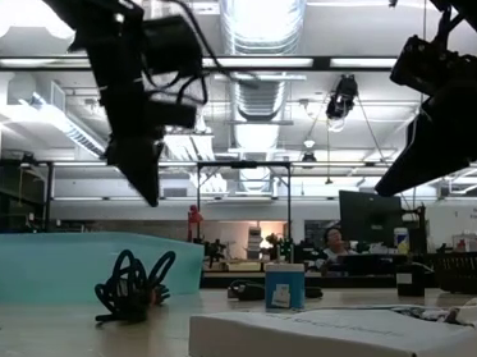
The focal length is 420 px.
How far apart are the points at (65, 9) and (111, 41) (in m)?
0.07
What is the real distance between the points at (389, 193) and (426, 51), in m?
0.12
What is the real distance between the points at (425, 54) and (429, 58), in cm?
0.4
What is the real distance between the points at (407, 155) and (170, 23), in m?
0.34
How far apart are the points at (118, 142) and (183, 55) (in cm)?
15.3
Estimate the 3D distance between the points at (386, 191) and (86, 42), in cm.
37.0
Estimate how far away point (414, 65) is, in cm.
35.9
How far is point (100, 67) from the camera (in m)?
0.49
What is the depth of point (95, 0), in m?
0.47
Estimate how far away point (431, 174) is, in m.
0.36
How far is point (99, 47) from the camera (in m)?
0.48
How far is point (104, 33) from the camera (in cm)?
48.2
